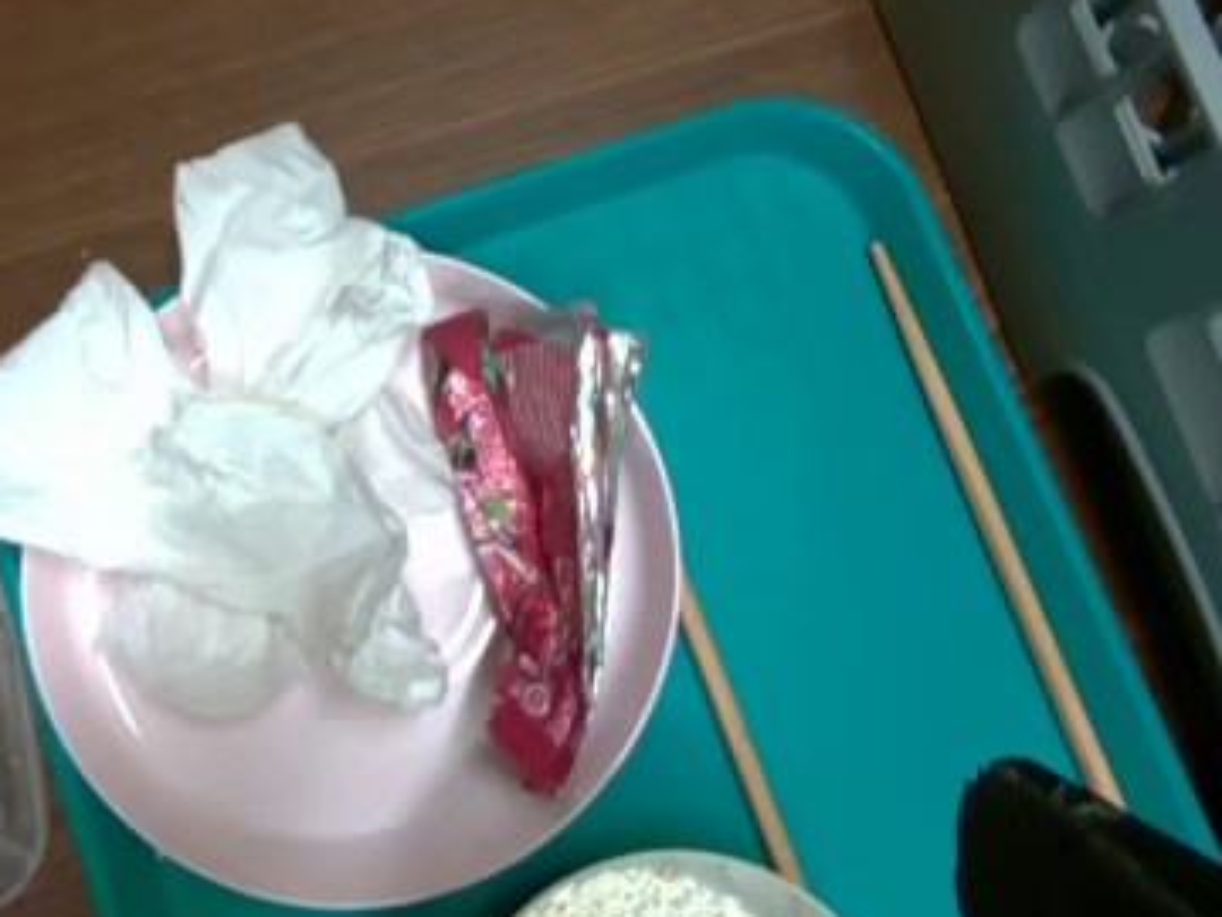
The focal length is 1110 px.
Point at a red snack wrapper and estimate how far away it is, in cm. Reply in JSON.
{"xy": [534, 388], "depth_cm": 30.8}
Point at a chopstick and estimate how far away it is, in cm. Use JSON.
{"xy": [972, 473], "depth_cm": 34.1}
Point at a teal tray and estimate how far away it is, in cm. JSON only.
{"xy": [700, 225], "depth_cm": 35.7}
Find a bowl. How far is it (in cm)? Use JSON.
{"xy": [337, 803], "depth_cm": 31.4}
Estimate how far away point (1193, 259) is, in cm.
28.2
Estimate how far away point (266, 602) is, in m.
0.301
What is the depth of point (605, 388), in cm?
31.3
